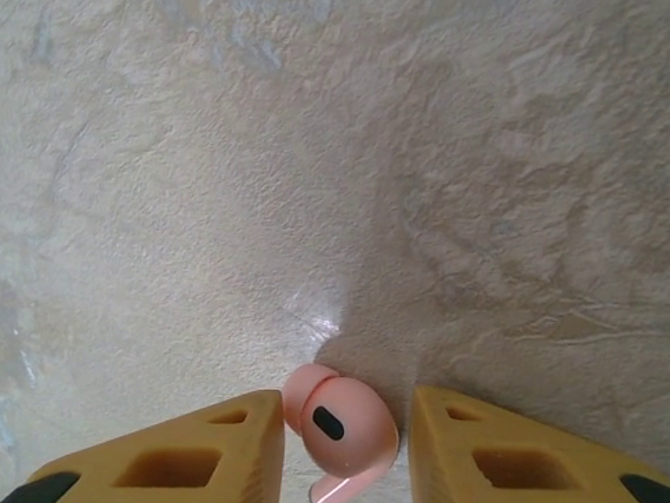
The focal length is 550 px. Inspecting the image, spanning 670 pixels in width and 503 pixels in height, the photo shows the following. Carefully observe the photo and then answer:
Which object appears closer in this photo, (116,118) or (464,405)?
(464,405)

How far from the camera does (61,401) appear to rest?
161mm

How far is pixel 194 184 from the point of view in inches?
4.05

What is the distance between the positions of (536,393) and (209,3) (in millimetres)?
80

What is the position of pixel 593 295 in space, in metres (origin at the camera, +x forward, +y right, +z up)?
(0.073, 0.035, -0.006)

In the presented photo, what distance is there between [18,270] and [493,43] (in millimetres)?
135

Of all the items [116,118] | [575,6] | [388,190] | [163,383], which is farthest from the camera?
[163,383]

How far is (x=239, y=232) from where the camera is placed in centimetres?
10.1

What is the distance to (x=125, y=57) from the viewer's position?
10.0cm

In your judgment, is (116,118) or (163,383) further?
(163,383)

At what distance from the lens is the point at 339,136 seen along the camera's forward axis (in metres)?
0.083

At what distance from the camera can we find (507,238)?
0.249 feet

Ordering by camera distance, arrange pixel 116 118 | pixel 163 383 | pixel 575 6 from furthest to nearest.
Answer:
1. pixel 163 383
2. pixel 116 118
3. pixel 575 6

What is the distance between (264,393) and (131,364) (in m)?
0.059

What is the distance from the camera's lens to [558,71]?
0.065 meters

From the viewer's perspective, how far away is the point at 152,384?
13.4cm

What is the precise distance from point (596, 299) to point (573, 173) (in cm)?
1.8

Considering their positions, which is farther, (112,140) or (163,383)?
(163,383)

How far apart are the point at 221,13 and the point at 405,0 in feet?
0.105

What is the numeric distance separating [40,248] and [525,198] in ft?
0.391

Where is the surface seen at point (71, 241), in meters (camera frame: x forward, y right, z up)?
(0.130, -0.063, 0.003)

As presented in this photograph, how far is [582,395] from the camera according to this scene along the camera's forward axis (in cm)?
7.9

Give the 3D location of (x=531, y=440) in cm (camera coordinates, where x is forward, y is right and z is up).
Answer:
(7.4, 2.6, -2.5)
